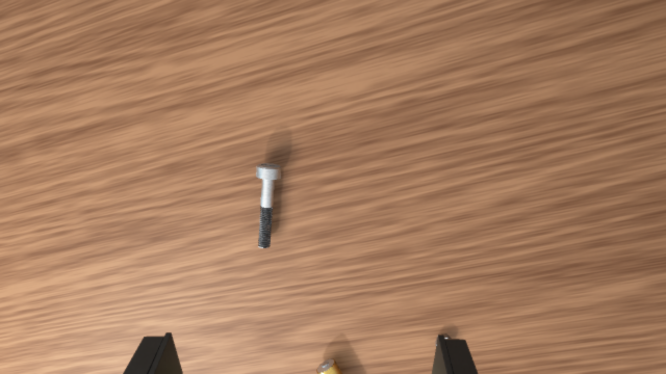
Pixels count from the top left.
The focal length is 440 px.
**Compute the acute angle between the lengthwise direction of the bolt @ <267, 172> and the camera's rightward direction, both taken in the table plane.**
84 degrees

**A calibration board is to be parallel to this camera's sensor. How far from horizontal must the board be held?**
16 degrees

